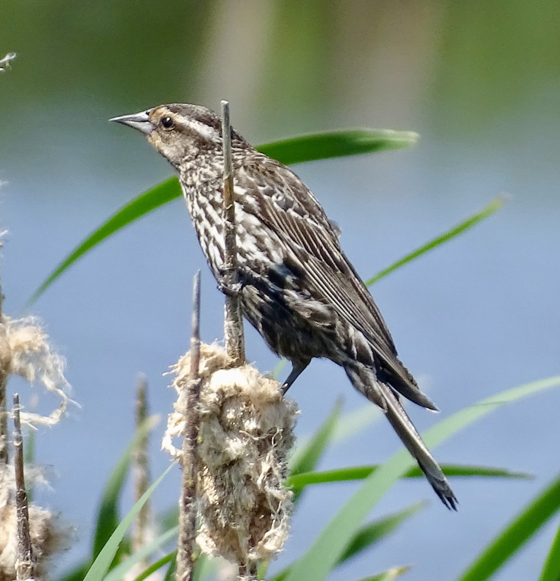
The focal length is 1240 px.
Going by longest dimension, the larger of the cattail stem at 231,252 and the bird is the bird.
Taking its longest dimension, the fluffy cattail fluff at 237,457 measures about 0.06 m.
The bird lies at roughly 0.49 m from the camera.
